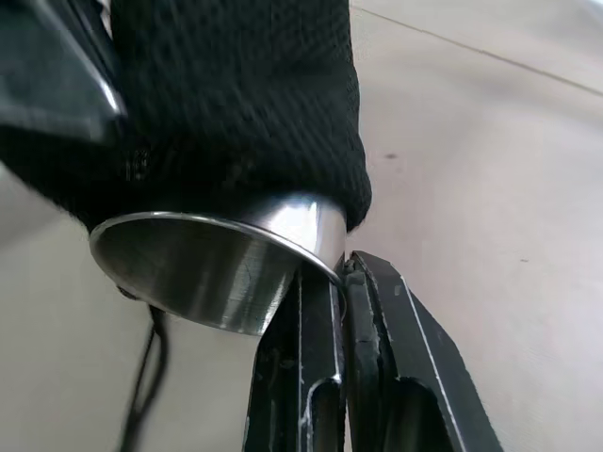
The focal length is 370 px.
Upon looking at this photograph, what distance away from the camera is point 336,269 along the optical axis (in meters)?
0.075

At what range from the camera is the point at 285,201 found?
6.9 centimetres

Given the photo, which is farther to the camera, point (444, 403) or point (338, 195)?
point (338, 195)

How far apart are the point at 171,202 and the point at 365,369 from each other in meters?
0.045

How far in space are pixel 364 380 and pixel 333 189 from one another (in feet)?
0.120

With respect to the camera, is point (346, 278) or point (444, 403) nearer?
point (444, 403)

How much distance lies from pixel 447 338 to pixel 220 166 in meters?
0.050

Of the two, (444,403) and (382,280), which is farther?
(382,280)

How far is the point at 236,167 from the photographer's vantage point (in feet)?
0.216

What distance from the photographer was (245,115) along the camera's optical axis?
0.212 feet

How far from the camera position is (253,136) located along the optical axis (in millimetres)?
64

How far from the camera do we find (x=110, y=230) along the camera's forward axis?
0.265 ft

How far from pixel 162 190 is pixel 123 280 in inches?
1.46

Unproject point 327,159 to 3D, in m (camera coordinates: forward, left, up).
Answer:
(0.074, -0.006, 0.013)

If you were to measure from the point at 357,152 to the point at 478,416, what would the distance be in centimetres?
5.5

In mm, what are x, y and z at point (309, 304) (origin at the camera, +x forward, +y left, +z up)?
(67, -2, -14)

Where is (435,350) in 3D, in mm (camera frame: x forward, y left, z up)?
(61, -23, -21)

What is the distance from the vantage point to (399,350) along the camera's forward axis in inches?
2.38

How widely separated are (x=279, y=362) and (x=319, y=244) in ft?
0.076

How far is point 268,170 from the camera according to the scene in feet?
0.221

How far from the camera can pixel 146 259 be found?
9.5cm
